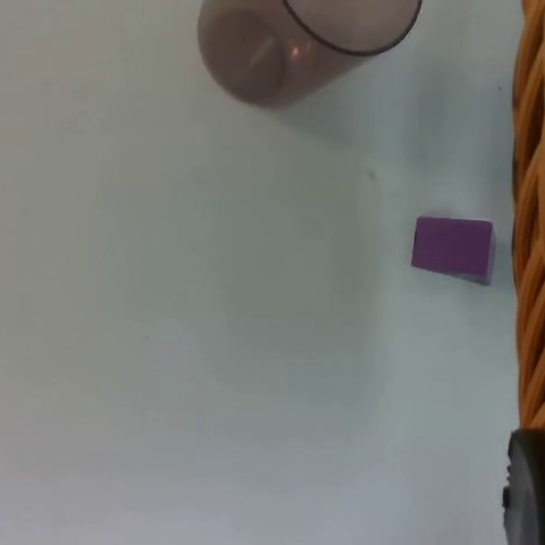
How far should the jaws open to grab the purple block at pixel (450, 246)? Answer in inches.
roughly 1.3 inches
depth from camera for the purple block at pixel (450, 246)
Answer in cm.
roughly 40.4 centimeters
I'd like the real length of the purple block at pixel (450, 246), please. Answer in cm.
roughly 4.5 centimeters
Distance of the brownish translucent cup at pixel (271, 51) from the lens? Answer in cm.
roughly 30.2 centimeters
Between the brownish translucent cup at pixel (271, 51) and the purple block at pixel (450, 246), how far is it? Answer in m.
roughly 0.162 meters
